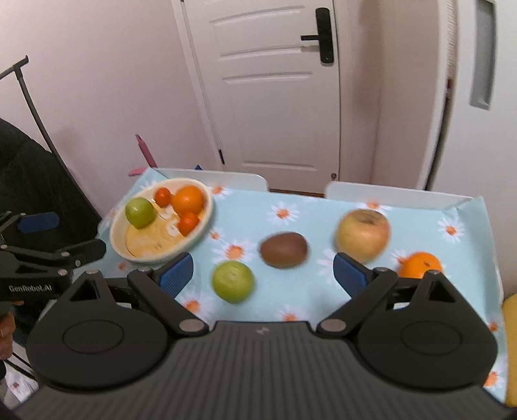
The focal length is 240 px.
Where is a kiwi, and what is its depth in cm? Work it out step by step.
Location: (283, 249)
Edges: (258, 250), (308, 250)
Span in the image = 308 - 258 = 50 px
Actual span ≈ 6.4 cm
Distance = focal length × actual span / span in the image = 240 × 6.4 / 50 = 30.7 cm
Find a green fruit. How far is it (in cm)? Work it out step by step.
Location: (233, 282)
Edges: (213, 269), (251, 293)
Span in the image = √((251 - 213)² + (293 - 269)²) = 45 px
Actual span ≈ 5.3 cm
Distance = focal length × actual span / span in the image = 240 × 5.3 / 45 = 28.3 cm
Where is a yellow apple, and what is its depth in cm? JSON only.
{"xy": [363, 235], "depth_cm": 26.3}
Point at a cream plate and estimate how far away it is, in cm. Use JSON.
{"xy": [207, 213], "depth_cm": 36.4}
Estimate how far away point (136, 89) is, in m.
0.89
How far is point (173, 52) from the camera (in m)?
1.03
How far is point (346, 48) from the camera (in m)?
0.88
